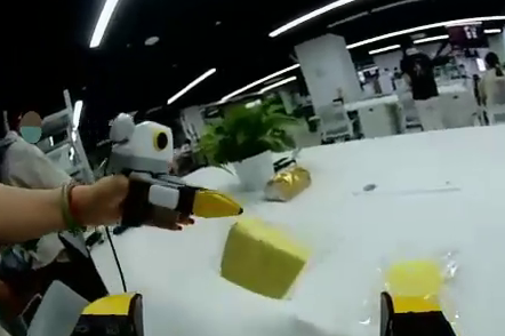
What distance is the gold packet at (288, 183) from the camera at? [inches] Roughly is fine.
I'd estimate 28 inches.
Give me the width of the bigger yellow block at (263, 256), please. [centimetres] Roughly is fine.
Roughly 8 centimetres.
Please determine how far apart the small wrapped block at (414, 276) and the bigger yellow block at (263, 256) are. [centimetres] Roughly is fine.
Straight line: 18 centimetres.
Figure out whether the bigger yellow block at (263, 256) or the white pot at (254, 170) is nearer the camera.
The bigger yellow block is closer to the camera.
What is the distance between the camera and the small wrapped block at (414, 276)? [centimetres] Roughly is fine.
The depth is 23 centimetres.
